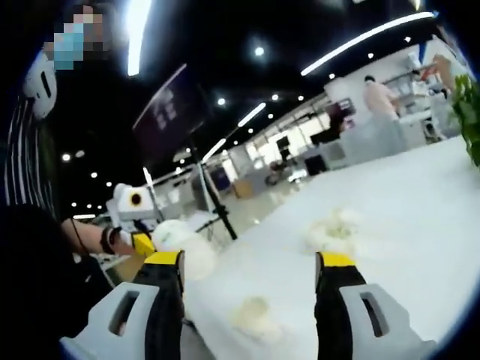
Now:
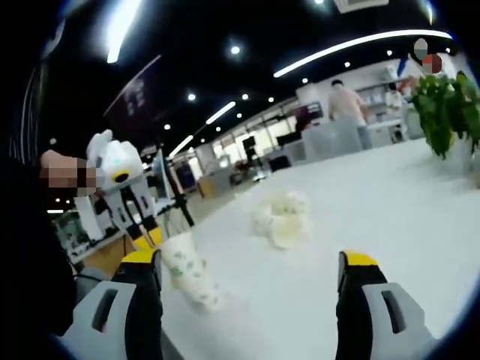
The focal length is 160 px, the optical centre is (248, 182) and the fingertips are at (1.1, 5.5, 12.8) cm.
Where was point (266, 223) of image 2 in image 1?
[320, 246]
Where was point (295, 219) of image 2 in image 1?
[350, 241]
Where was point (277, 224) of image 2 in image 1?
[332, 247]
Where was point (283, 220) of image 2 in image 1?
[339, 244]
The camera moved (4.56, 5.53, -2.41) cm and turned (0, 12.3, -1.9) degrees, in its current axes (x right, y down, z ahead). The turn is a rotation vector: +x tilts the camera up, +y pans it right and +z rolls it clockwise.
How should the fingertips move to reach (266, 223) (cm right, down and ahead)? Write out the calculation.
Same point in image 1: (320, 246)
Lens distortion: too large to triangulate
Depth ≈ 38.9 cm
Right of the camera ≈ 4.7 cm
Down from the camera ≈ 10.2 cm
Offset = (right, down, depth) − fingertips = (4.7, 10.2, 38.9) − (1.1, 5.5, 12.8) = (3.6, 4.7, 26.1) cm
Is that point where the fingertips would close? no
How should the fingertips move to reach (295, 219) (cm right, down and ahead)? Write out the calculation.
Same point in image 1: (350, 241)
Lens distortion: too large to triangulate
Depth ≈ 36.0 cm
Right of the camera ≈ 11.2 cm
Down from the camera ≈ 8.8 cm
Offset = (right, down, depth) − fingertips = (11.2, 8.8, 36.0) − (1.1, 5.5, 12.8) = (10.1, 3.3, 23.2) cm
Is that point where the fingertips would close? no
